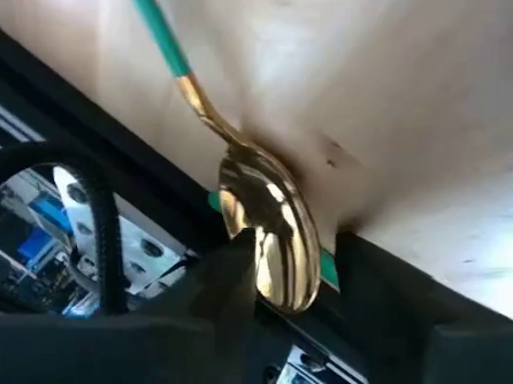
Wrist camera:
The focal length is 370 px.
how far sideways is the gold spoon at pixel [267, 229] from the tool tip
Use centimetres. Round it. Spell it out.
Left: one centimetre
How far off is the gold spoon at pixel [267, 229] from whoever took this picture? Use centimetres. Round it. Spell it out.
Ten centimetres
